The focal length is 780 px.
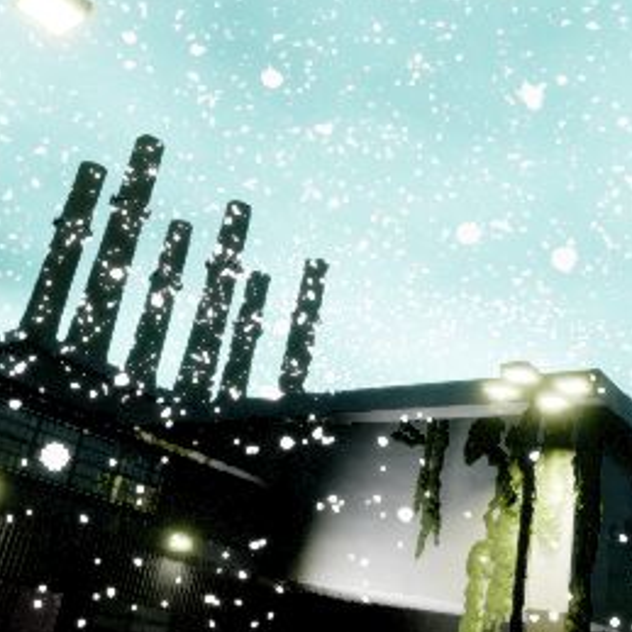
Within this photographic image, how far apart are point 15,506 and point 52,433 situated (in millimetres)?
1939

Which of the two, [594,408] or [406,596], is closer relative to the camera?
[594,408]

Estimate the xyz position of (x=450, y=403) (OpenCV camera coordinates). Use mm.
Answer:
(3724, 2543, 21298)

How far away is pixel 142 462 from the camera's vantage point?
2096 centimetres

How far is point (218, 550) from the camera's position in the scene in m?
22.3

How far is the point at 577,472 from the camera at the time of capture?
18581mm

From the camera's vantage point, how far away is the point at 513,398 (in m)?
20.1

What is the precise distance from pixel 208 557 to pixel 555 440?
10.1 meters

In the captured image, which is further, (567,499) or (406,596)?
(406,596)

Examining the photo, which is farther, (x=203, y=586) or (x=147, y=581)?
(x=203, y=586)

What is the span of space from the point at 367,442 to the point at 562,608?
8088 millimetres

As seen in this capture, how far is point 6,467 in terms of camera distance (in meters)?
18.1

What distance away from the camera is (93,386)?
44.0 metres

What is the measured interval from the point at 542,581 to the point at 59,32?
1533cm

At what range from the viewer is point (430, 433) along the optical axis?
22.4m

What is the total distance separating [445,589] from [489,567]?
1405 mm

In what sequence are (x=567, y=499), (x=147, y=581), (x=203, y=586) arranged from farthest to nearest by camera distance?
1. (x=203, y=586)
2. (x=147, y=581)
3. (x=567, y=499)

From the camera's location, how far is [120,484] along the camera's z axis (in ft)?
66.8

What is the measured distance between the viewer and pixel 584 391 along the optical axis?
58.2 feet

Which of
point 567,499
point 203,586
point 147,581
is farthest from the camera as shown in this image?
point 203,586

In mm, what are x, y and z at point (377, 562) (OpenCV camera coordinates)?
(1766, 7115, 21850)

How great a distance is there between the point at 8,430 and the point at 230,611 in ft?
28.0

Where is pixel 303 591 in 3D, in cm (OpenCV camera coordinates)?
(-39, 993, 2733)
